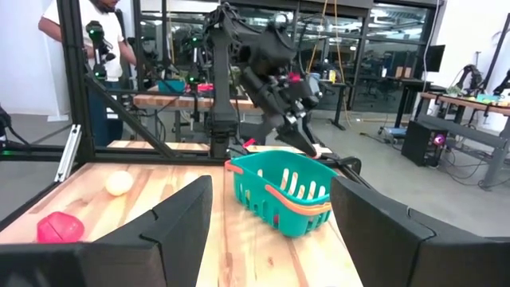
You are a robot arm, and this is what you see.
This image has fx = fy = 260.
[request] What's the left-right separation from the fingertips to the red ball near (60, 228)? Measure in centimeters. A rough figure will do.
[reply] left 30 cm
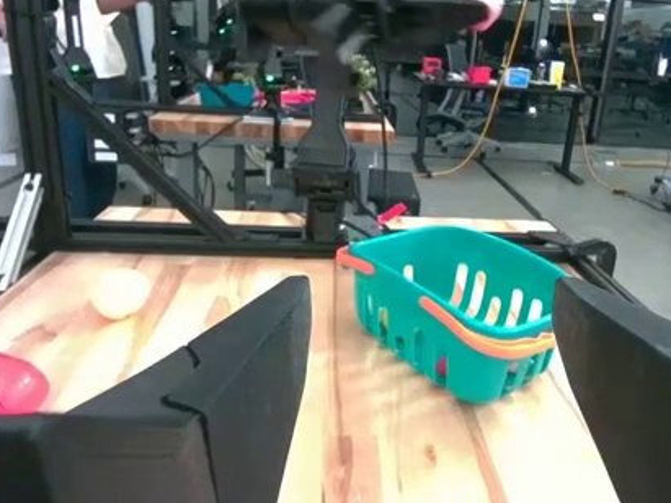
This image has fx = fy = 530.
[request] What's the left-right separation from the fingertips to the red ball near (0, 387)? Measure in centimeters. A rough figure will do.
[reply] left 30 cm
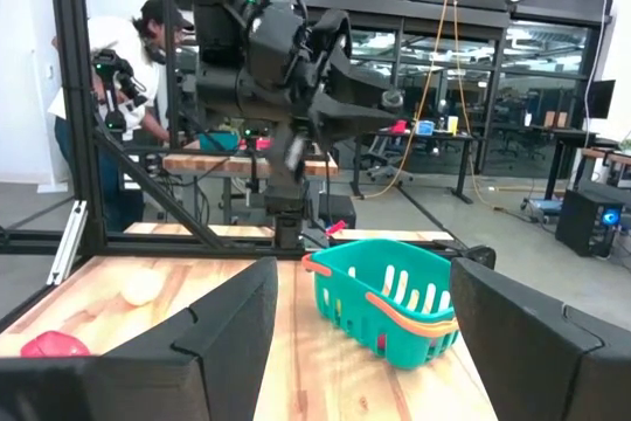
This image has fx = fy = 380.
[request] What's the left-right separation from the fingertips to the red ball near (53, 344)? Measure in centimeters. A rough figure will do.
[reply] left 31 cm
